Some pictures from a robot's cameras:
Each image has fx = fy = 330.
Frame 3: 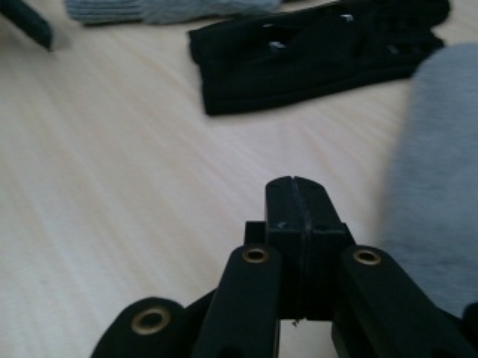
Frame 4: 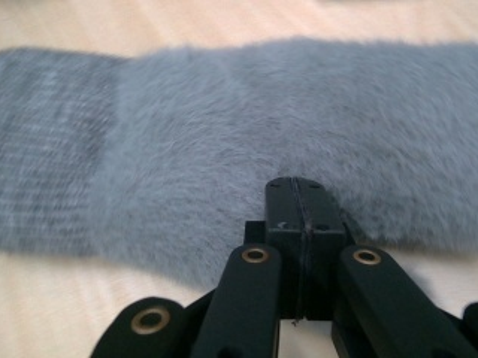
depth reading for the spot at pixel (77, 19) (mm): 183
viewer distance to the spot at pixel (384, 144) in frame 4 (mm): 114
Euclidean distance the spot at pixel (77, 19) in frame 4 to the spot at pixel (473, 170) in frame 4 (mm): 204
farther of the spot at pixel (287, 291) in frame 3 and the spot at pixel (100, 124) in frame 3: spot at pixel (100, 124) in frame 3
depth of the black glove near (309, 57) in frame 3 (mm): 221
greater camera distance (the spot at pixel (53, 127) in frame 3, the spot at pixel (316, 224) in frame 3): spot at pixel (53, 127) in frame 3
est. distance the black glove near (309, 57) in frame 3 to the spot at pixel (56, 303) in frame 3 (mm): 208
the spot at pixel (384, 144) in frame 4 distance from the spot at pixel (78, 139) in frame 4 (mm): 123
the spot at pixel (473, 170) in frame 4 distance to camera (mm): 105
